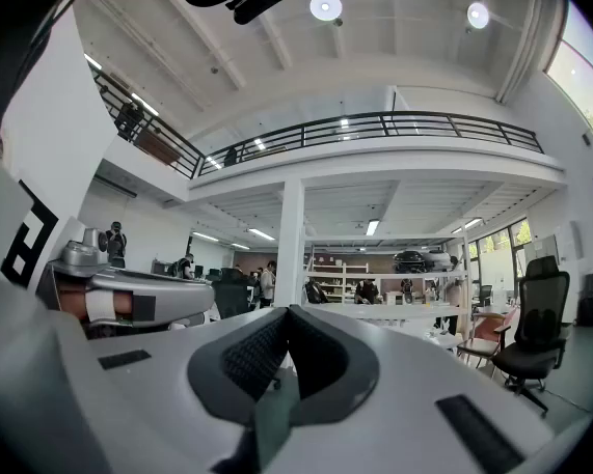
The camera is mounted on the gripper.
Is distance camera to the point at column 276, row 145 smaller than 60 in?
No.
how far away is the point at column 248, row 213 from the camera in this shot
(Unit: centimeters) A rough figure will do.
Around 380 cm.
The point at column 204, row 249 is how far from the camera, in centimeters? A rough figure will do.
Approximately 548 cm.
